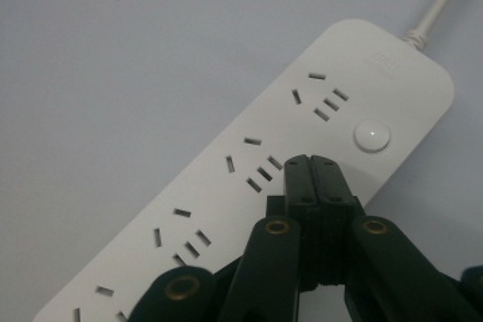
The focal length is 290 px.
Input: I'd like to know the width of the round white button.
Output: 1.4 centimetres
